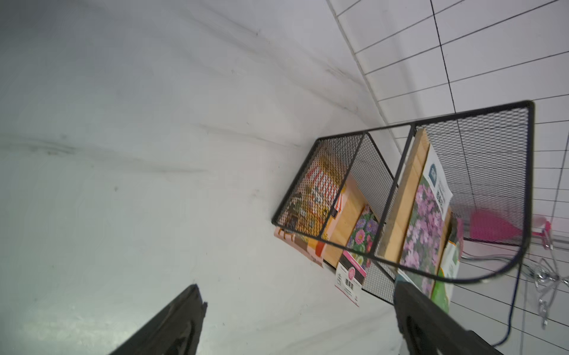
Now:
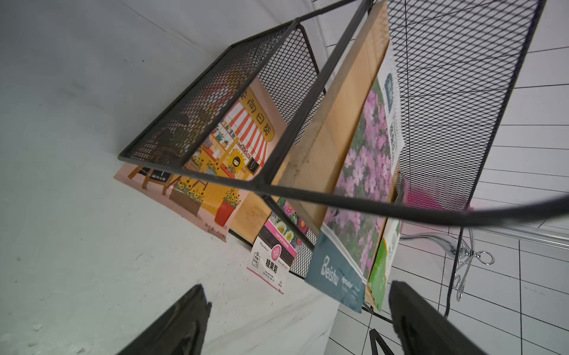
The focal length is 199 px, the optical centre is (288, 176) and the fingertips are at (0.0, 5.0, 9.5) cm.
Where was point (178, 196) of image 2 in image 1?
[297, 240]
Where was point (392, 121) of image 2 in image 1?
[438, 189]
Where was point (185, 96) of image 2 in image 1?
[298, 180]
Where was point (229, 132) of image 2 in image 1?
[321, 195]
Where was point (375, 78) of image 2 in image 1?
[421, 176]
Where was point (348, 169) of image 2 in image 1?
[409, 237]
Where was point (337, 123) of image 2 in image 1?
[400, 215]
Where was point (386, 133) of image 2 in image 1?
[433, 200]
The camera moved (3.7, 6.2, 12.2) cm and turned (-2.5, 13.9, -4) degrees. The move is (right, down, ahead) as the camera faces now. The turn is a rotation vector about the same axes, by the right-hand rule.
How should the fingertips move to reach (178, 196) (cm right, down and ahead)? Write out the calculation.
Same point in image 1: (297, 240)
Lens distortion: small
With the camera's turn undone = (297, 240) rotated by (2.5, -13.9, 4) degrees = (244, 231)
Disparity in x = 244 − 178 = 66 px
Pixels from centre = 244 − 288 = -44 px
Depth = (focal length × move right − pixels from centre × move ahead) ÷ disparity = (199 × 3.7 − (-44) × 12.2) ÷ 66 = (736.3 − (-536.8)) ÷ 66 = 1273.1 ÷ 66 = 19.3 cm
Right of the camera = (x − centre x) × depth ÷ focal length = (178 − 288) × 19.3 ÷ 199 = -10.7 cm
Down from the camera = (y − centre y) × depth ÷ focal length = (196 − 176) × 19.3 ÷ 199 = 1.9 cm
From the fingertips = (right, down, depth) − fingertips = (-10.7, 1.9, 19.3) − (0.0, 5.0, 9.5) = (-10.7, -3.1, 9.8) cm
Between the fingers? no
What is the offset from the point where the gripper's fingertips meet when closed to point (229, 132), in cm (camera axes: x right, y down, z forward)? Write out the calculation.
Same point in image 1: (321, 195)
Lens distortion: small, but non-square pixels can throw off triangulation
Estimated depth ≈ 22.2 cm
Right of the camera ≈ -6.5 cm
Down from the camera ≈ -4.6 cm
From the fingertips = (right, down, depth) − fingertips = (-6.5, -4.6, 22.2) − (0.0, 5.0, 9.5) = (-6.5, -9.6, 12.7) cm
Between the fingers? no
